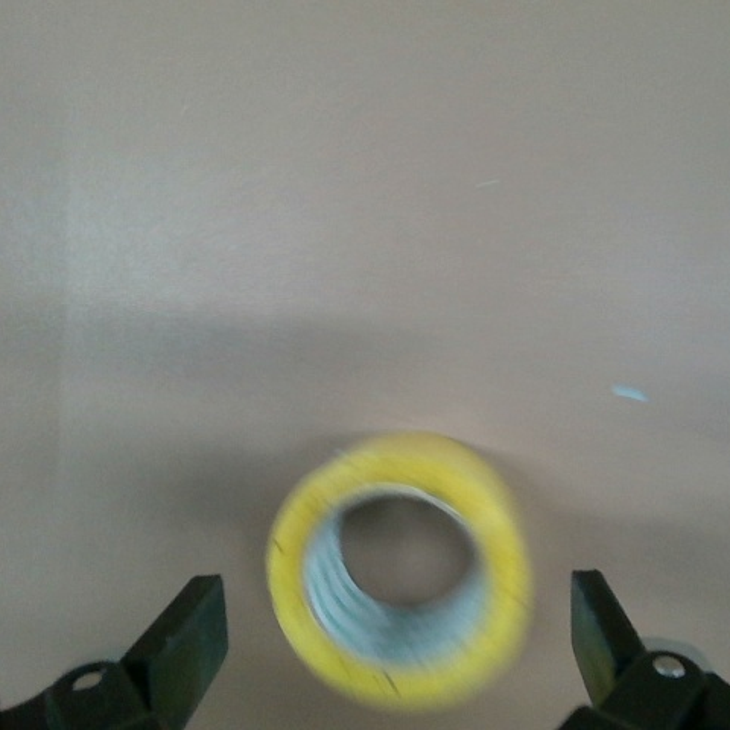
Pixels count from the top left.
| the tape at 400,592 left/right from fingers (m; use signs: + is right) | -0.008 |
| wrist image vertical delta from the tool axis to the tape at 400,592 (m; use signs: + is down) | 0.068 |
| estimated depth of the tape at 400,592 (m) | 0.296 |
